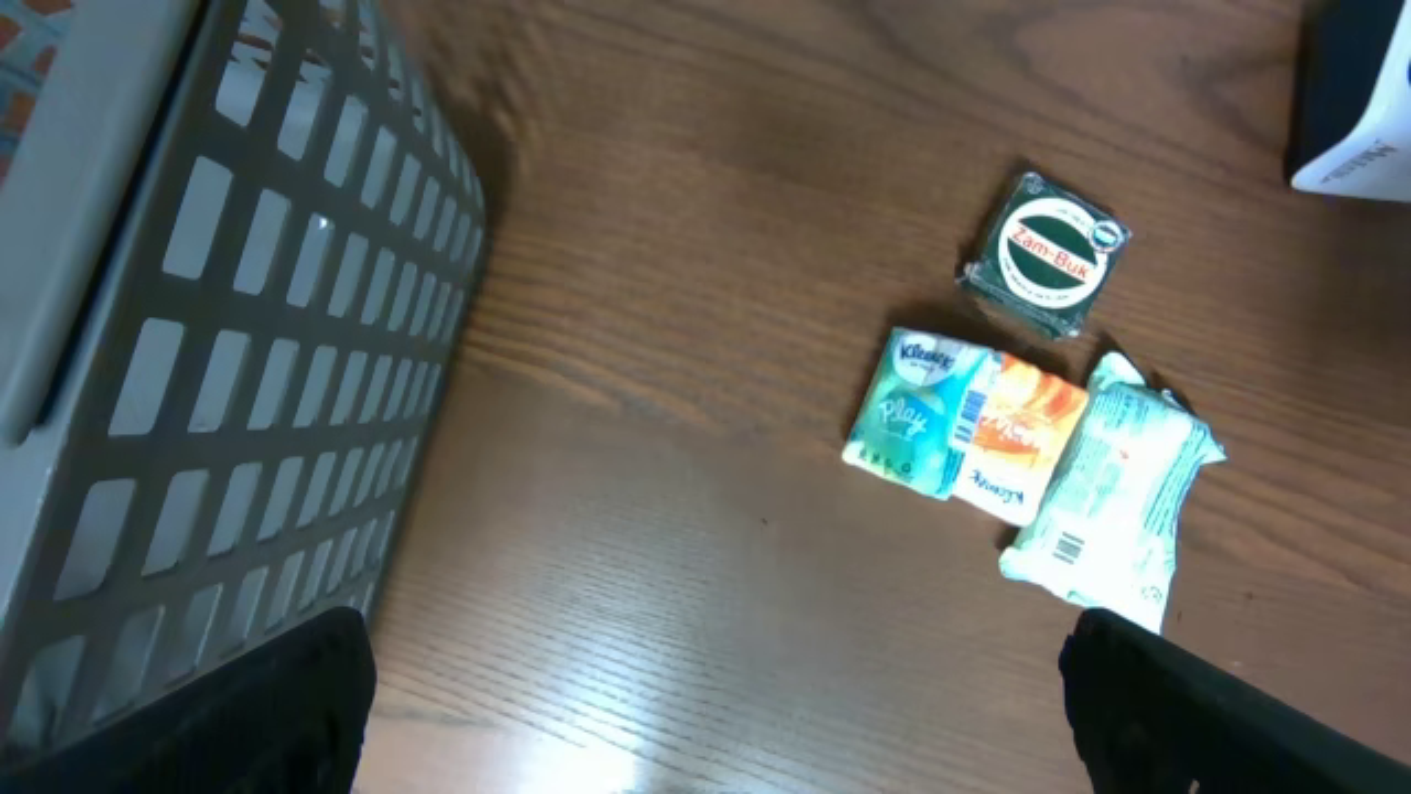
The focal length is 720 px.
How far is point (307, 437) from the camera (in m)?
0.24
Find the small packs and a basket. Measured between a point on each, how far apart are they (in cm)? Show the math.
Small packs: at (916, 409), depth ≈ 34.3 cm
Basket: at (223, 398), depth ≈ 18.6 cm
Offset across the image ≈ 22.6 cm
Depth offset = 34.3 − 18.6 = 15.7 cm
Total distance = √(offset across the image² + depth offset²) = √(22.6² + 15.7²) = 27.5 cm
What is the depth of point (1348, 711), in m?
0.37
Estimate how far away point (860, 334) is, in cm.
38.3
